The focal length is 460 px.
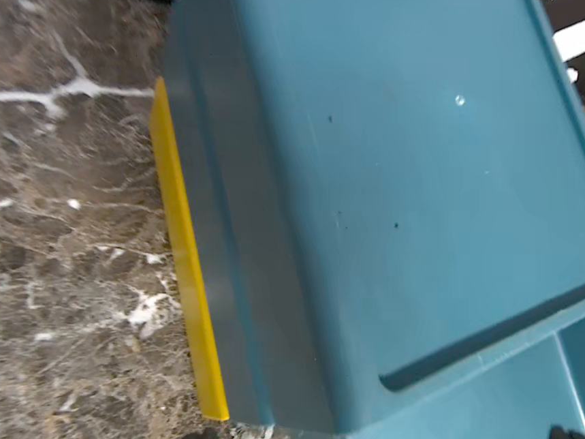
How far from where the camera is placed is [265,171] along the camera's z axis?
0.166 metres

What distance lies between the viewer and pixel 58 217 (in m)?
0.346

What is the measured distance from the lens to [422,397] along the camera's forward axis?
14.4 centimetres

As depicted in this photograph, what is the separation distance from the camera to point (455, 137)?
185mm

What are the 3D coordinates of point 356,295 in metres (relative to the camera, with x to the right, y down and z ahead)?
(0.022, 0.023, 0.149)

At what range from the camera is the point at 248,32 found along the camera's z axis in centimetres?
16.7

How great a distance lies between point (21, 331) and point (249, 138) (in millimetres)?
222

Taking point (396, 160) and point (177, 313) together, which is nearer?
point (396, 160)

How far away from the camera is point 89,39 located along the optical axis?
388 millimetres

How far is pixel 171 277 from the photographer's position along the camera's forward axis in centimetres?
35.7

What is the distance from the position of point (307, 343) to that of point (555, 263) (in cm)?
11.8

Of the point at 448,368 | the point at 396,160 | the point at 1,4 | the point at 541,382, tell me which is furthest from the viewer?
the point at 1,4

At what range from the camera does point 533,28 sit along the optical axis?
0.756 feet

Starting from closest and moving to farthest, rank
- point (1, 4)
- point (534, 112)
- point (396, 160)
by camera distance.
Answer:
point (396, 160) < point (534, 112) < point (1, 4)

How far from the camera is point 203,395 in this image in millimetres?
306

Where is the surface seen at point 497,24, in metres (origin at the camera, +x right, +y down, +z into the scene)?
(0.107, -0.096, 0.219)

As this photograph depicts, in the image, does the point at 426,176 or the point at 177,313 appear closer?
the point at 426,176

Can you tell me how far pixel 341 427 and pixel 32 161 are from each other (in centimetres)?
29.5

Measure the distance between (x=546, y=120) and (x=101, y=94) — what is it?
0.318 metres

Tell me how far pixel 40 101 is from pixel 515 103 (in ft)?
1.055

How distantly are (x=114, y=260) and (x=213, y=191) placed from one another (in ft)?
0.503

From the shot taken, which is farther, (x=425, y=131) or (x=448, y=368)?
(x=425, y=131)

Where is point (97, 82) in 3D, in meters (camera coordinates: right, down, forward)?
(-0.141, -0.098, 0.382)
